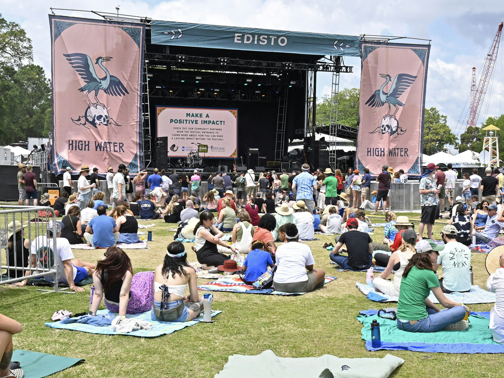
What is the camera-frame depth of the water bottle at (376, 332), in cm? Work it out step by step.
Edge pixels: (374, 319), (377, 349)
Physical span parallel to the image plane: about 26.8 cm
Span in the image = sqrt((377 - 374)^2 + (349 - 319)^2) = 30 px
Focal length: about 590 px
Depth = focal length * physical span / span in the image = 590 * 26.8 / 30 = 527.1 cm
